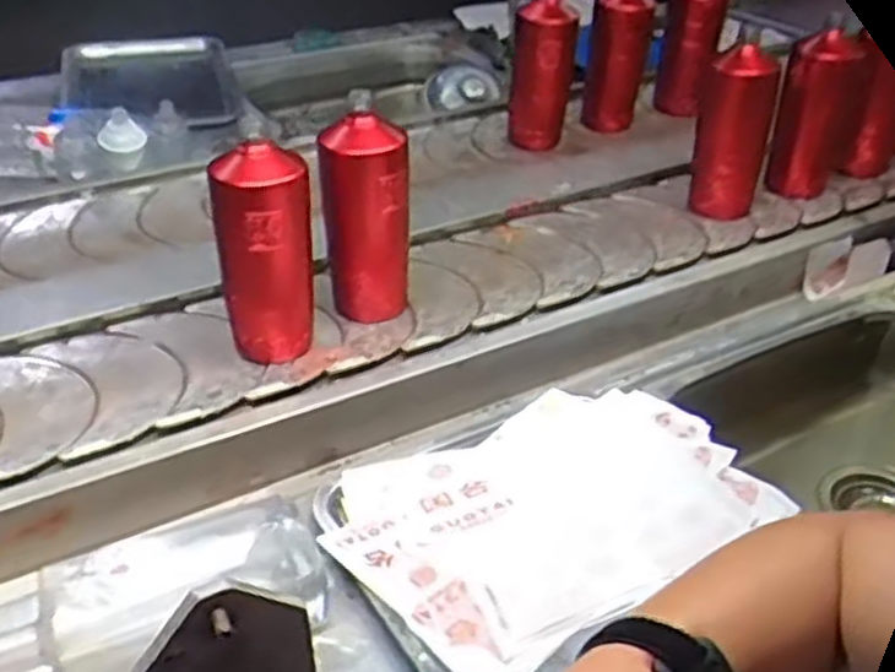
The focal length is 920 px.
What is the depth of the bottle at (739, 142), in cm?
115.8
